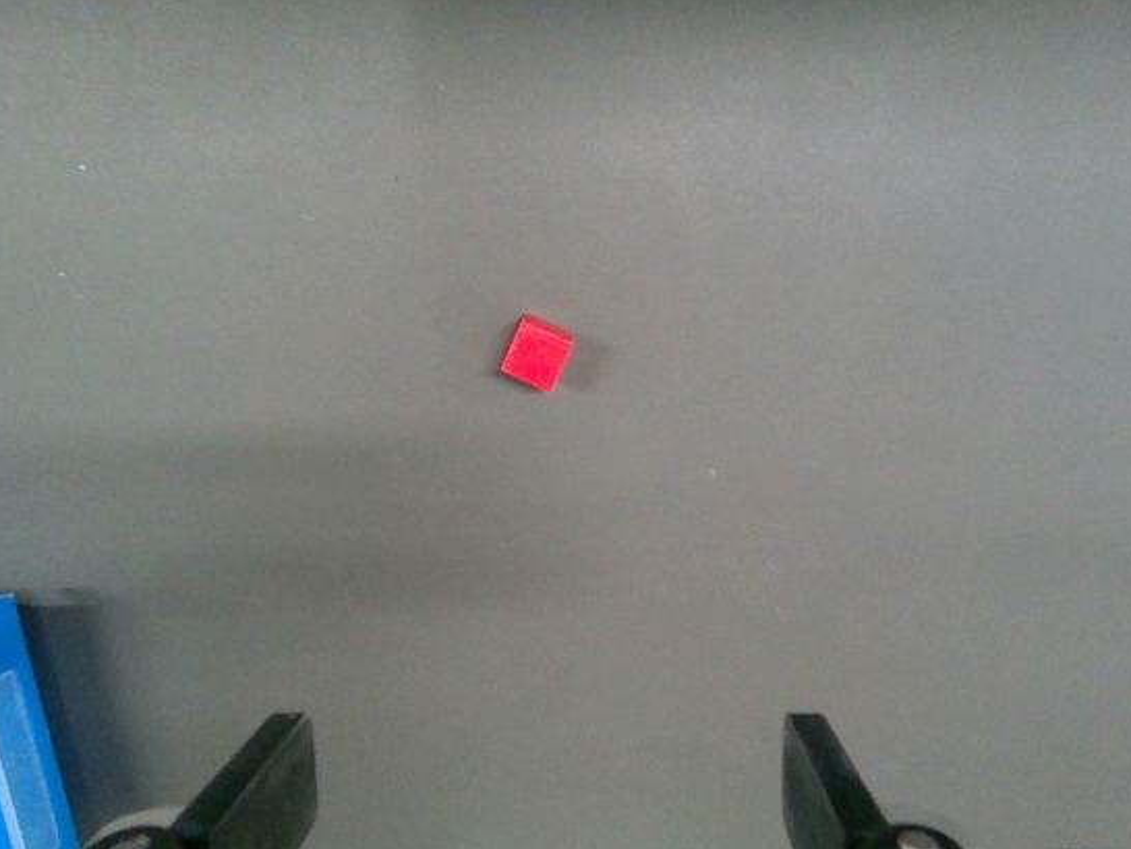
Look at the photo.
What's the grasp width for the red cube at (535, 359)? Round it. Approximately 4cm.
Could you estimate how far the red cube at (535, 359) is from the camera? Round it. Approximately 51cm.
